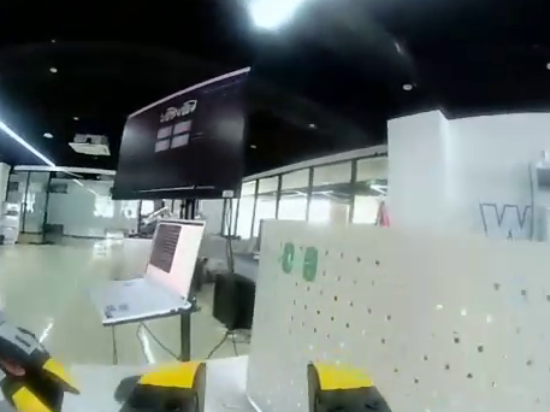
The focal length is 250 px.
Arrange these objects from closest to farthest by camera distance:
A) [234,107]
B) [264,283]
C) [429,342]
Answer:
[429,342], [264,283], [234,107]

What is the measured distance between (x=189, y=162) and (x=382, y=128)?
3246 mm

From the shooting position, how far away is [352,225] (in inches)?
11.05

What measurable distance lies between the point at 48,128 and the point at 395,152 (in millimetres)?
5298

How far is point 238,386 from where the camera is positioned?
1.486ft

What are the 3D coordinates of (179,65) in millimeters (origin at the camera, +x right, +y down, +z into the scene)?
(-927, -1499, 2228)

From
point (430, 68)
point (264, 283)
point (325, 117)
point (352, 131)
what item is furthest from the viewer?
point (352, 131)

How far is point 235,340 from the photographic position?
7.358 feet

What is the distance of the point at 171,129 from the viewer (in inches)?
27.63

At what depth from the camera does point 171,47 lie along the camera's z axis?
193.4 cm

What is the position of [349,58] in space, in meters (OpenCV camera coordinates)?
(0.724, -1.423, 2.064)

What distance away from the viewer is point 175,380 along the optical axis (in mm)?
74

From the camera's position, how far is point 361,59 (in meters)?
2.05

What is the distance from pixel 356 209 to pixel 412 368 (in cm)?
405.1

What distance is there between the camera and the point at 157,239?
0.87m

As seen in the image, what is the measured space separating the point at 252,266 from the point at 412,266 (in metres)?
2.68

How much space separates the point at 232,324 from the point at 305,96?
269.1cm

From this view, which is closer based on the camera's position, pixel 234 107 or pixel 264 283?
pixel 264 283

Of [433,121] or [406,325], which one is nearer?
[406,325]

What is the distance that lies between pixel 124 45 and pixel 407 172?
3.17 meters

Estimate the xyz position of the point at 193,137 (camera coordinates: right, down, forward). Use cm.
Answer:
(-21.5, -18.9, 64.7)

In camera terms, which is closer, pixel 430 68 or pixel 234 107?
pixel 234 107

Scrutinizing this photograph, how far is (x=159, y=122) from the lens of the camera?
0.74 metres
